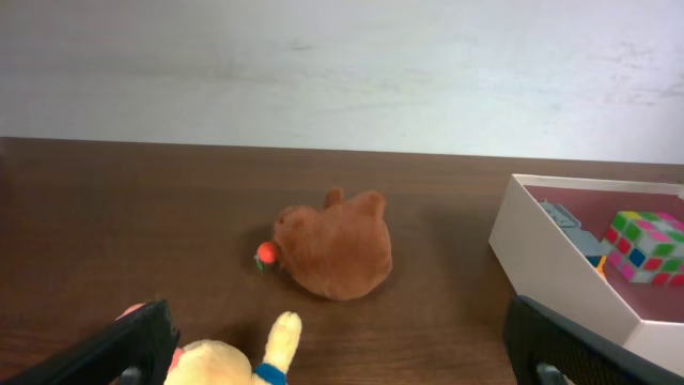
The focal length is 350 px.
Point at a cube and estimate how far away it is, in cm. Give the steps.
Pixel: (644, 234)
Endpoints: (642, 212), (642, 282)
Apparent size = 282 − 212 = 70 px
Actual size ≈ 7.6 cm
Distance = focal length × actual size / apparent size = 350 × 7.6 / 70 = 38.0 cm
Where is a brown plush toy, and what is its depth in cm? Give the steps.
Pixel: (331, 249)
Endpoints: (287, 208), (390, 269)
Apparent size = √((390 − 287)² + (269 − 208)²) = 120 px
Actual size ≈ 11.0 cm
Distance = focal length × actual size / apparent size = 350 × 11.0 / 120 = 32.1 cm
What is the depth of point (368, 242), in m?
0.297
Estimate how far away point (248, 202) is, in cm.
45.9
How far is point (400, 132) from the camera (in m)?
0.619
